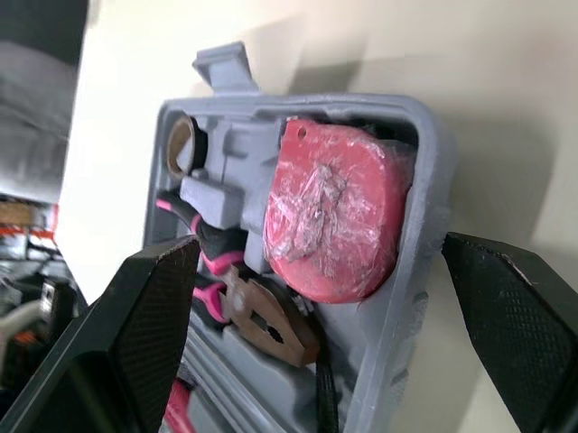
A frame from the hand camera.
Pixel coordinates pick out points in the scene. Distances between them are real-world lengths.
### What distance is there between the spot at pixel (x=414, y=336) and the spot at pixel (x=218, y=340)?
10.3 centimeters

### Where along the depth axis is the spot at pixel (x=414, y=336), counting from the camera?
10.2 centimeters

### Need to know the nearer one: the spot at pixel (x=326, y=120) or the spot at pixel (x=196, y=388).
The spot at pixel (x=326, y=120)

